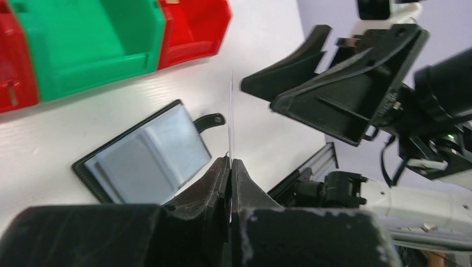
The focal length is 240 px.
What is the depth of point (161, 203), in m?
0.294
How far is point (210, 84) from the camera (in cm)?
39.5
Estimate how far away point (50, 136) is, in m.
0.224
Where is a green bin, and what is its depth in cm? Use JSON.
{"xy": [94, 38], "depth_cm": 26.1}
